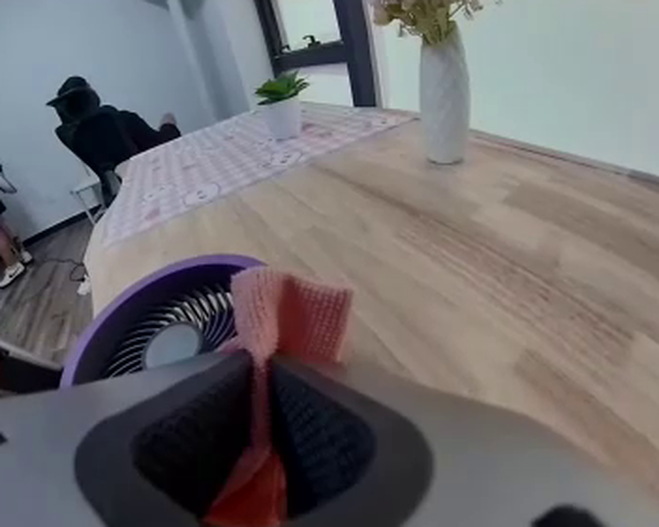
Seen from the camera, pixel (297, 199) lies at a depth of 413 millimeters.
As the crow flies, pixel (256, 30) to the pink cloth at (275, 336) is 2195 millimeters.
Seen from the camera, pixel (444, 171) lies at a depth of 407 millimeters.
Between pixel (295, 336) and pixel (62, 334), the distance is 1884 millimeters.
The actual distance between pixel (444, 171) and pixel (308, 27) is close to 1552 millimeters.
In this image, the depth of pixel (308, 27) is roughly 1317 millimeters.
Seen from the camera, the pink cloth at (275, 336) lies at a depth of 111 millimeters.
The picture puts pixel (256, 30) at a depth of 1515 millimeters.
